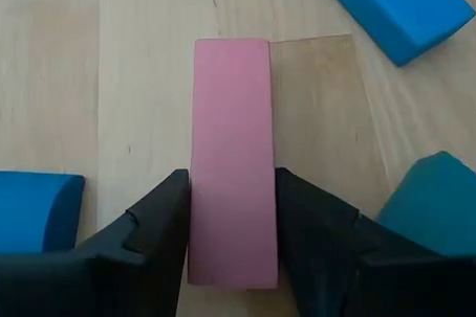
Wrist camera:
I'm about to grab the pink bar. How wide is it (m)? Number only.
0.024
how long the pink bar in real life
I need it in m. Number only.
0.074
